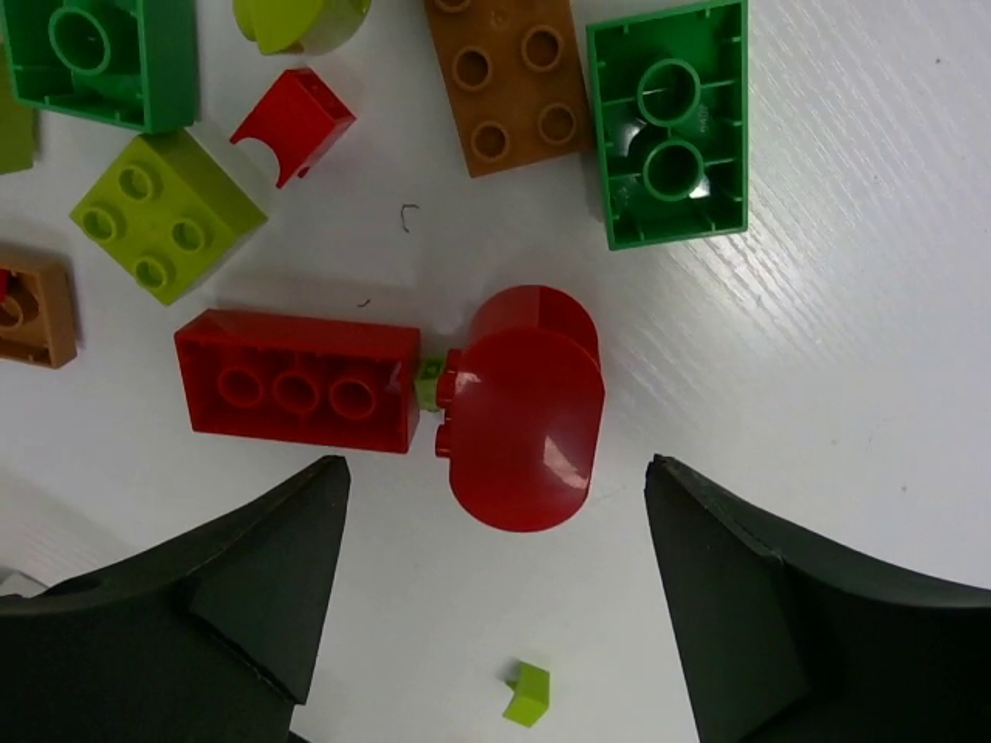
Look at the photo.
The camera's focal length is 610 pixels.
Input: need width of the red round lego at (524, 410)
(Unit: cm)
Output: 4 centimetres.
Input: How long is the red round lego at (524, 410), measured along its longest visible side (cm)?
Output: 7 centimetres.
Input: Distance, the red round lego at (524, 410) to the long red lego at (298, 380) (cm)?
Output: 7 centimetres.
